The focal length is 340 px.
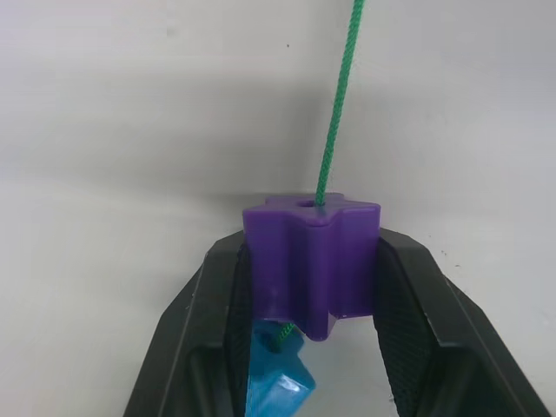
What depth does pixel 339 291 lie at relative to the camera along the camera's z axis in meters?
0.08

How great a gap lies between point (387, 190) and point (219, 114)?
0.181ft

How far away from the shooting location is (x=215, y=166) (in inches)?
4.19

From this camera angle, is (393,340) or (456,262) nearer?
(393,340)

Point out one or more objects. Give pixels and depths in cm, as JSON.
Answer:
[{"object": "blue block", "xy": [275, 379], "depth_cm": 9.3}, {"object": "purple block", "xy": [311, 261], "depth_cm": 7.6}]

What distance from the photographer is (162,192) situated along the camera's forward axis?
0.363 feet

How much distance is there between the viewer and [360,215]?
80 millimetres

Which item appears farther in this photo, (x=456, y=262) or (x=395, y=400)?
(x=456, y=262)

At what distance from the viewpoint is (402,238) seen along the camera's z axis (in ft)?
0.26

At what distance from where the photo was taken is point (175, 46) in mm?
102

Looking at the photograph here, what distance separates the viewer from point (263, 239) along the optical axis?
0.08m

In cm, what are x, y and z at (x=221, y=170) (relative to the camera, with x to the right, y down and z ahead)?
(-1.8, -1.2, 10.7)

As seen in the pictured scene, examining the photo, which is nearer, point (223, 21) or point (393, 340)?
point (393, 340)

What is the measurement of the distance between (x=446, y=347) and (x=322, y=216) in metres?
0.03

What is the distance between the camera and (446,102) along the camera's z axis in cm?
9.4

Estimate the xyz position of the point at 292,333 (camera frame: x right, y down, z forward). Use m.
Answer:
(0.004, 0.038, 0.104)

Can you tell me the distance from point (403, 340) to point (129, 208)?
0.09 meters

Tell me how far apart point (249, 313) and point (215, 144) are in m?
0.05
